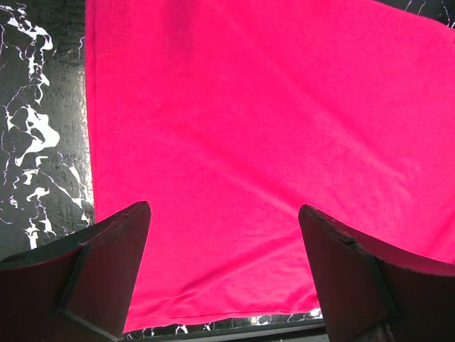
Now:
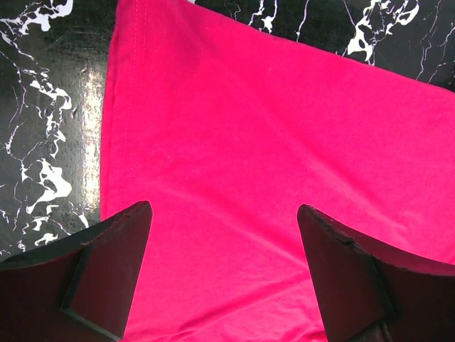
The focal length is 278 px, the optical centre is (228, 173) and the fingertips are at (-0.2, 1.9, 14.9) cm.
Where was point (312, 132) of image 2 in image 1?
[302, 71]
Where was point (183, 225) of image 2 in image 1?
[176, 176]
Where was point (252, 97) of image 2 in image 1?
[238, 32]
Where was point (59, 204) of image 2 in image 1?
[48, 155]
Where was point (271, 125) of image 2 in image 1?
[260, 63]
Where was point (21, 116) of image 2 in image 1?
[2, 58]
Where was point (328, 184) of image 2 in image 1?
[321, 128]
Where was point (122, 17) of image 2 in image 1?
out of view
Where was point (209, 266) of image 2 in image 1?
[206, 221]
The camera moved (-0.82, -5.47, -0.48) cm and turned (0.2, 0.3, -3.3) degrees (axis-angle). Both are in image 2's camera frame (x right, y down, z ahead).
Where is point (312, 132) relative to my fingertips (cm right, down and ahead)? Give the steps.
Same point in image 1: (302, 71)
Lens distortion: small
Corrected for the turn = (302, 71) rotated by (-0.2, -0.3, 3.3) degrees = (306, 77)
Shift in y = 77 - 132 = -55 px
Pixels from centre = 77 - 173 = -96 px
Depth = (focal length * move down - pixels from centre * move ahead) / shift = (278 * (-5.47) - (-96) * (-0.48)) / (-55) = (-1520.66 - 46.08) / (-55) = -1566.74 / (-55) = 28.5 cm
Right of the camera = (x - centre x) * depth / focal length = (312 - 228) * 28.5 / 278 = 8.6 cm
Down from the camera = (y - centre y) * depth / focal length = (132 - 173) * 28.5 / 278 = -4.2 cm
From the fingertips = (right, down, depth) - fingertips = (8.6, -4.2, 28.5) - (-0.2, 1.9, 14.9) = (8.8, -6.1, 13.6) cm
Between the fingers? no
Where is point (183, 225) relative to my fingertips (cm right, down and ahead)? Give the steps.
Same point in image 1: (176, 176)
Lens distortion: small
Corrected for the turn = (176, 176) rotated by (-0.2, -0.3, 3.3) degrees = (174, 174)
Shift in y = 174 - 225 = -51 px
Pixels from centre = 174 - 173 = 1 px
Depth = (focal length * move down - pixels from centre * move ahead) / shift = (278 * (-5.47) - 1 * (-0.48)) / (-51) = (-1520.66 - (-0.48)) / (-51) = -1520.18 / (-51) = 29.8 cm
Right of the camera = (x - centre x) * depth / focal length = (183 - 228) * 29.8 / 278 = -4.8 cm
Down from the camera = (y - centre y) * depth / focal length = (225 - 173) * 29.8 / 278 = 5.6 cm
From the fingertips = (right, down, depth) - fingertips = (-4.8, 5.6, 29.8) - (-0.2, 1.9, 14.9) = (-4.6, 3.7, 14.9) cm
Between the fingers? no
